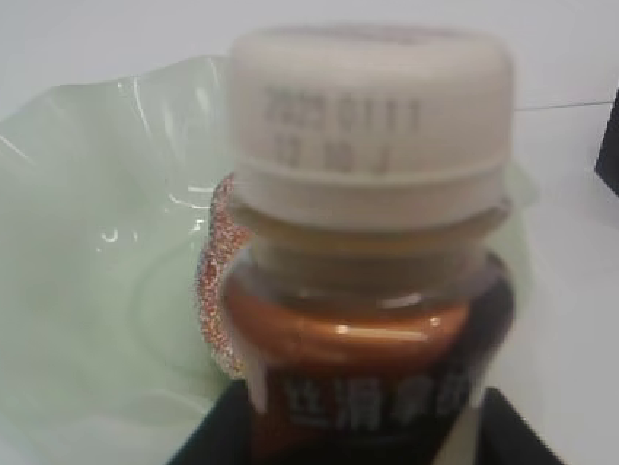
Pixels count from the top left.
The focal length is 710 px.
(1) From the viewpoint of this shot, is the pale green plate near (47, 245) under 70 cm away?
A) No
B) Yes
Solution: B)
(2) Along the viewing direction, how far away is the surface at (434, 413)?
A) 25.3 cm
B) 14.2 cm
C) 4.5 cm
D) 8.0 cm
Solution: D)
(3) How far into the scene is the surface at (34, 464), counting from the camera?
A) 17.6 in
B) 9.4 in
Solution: B)
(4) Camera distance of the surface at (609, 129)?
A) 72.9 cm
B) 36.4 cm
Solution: B)
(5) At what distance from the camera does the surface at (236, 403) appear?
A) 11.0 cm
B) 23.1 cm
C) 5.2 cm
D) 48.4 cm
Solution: A)
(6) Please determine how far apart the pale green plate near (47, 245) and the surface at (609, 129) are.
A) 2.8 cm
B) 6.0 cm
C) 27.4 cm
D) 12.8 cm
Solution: C)
